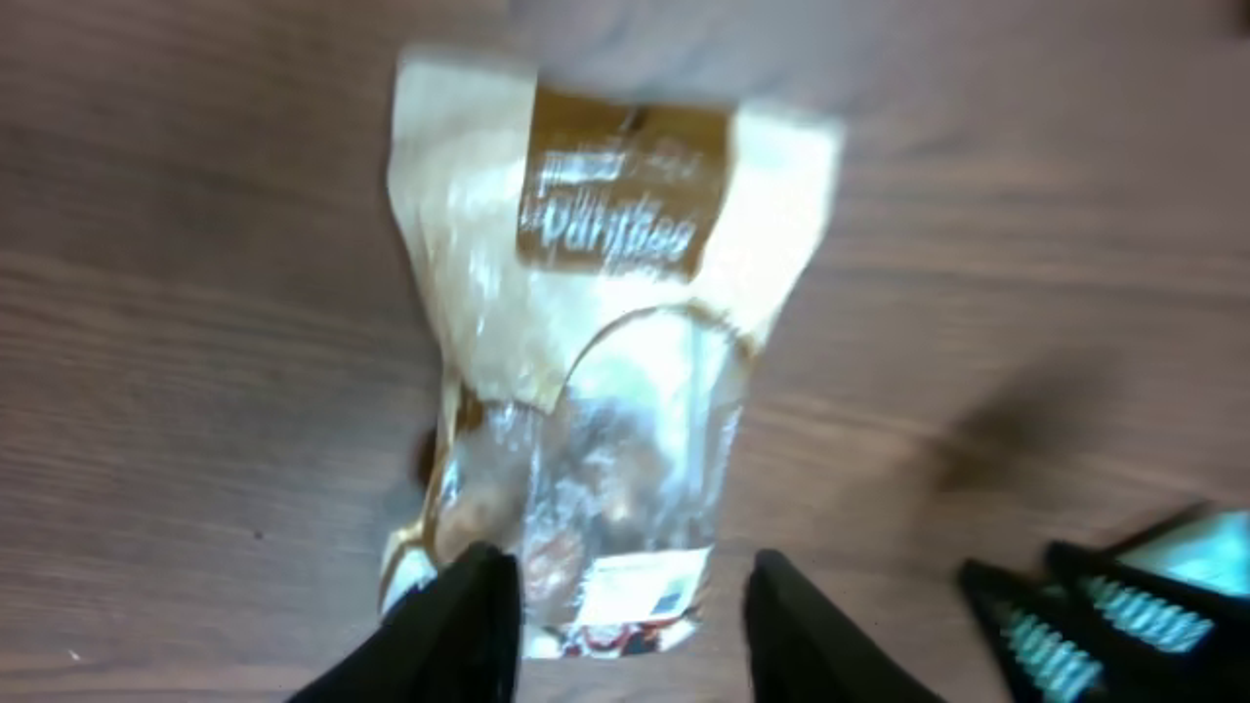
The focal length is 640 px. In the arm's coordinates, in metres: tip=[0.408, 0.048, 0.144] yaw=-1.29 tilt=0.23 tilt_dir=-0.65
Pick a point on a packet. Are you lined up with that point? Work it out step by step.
Packet: pixel (614, 223)
Where the gripper would land: (554, 333)
Offset right in the image ≈ 0.022 m
Offset up in the image ≈ 0.036 m
Image right, in the arm's axes = (cos(yaw), sin(yaw)) = (cos(-1.29), sin(-1.29)) = (0.277, -0.961)
Image up, in the arm's axes = (-sin(yaw), cos(yaw)) = (0.961, 0.277)
Move = offset right × image right + offset up × image up = 0.022 × (0.277, -0.961) + 0.036 × (0.961, 0.277) = (0.041, -0.011) m
Target = tip + move = (0.408, 0.048) + (0.041, -0.011) = (0.449, 0.037) m
Distance to move = √(0.041² + (-0.011)²) = 0.042 m
Lined up (within 0.02 m)? 0.042 ≥ 0.02, so no
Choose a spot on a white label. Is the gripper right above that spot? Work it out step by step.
White label: pixel (639, 586)
Where the gripper would land: (554, 333)
Offset right in the image ≈ 0.029 m
Offset up in the image ≈ -0.101 m
Image right, in the arm's axes = (cos(yaw), sin(yaw)) = (cos(-1.29), sin(-1.29)) = (0.277, -0.961)
Image up, in the arm's axes = (-sin(yaw), cos(yaw)) = (0.961, 0.277)
Move = offset right × image right + offset up × image up = 0.029 × (0.277, -0.961) + (-0.101) × (0.961, 0.277) = (-0.089, -0.056) m
Target = tip + move = (0.408, 0.048) + (-0.089, -0.056) = (0.319, -0.008) m
Distance to move = √((-0.089)² + (-0.056)²) = 0.105 m
Lined up (within 0.02 m)? 0.105 ≥ 0.02, so no
